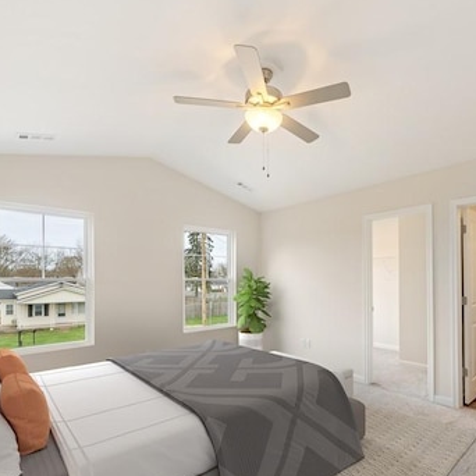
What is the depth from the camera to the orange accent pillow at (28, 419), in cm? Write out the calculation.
Opposite edges: (9, 374), (43, 448)
Physical size parallel to the image plane: about 36.2 cm
Size in pixels = sqrt((43 - 9)^2 + (448 - 374)^2) = 81 px
Focal length: about 340 px
Depth = focal length * physical size / size in pixels = 340 * 36.2 / 81 = 152.0 cm
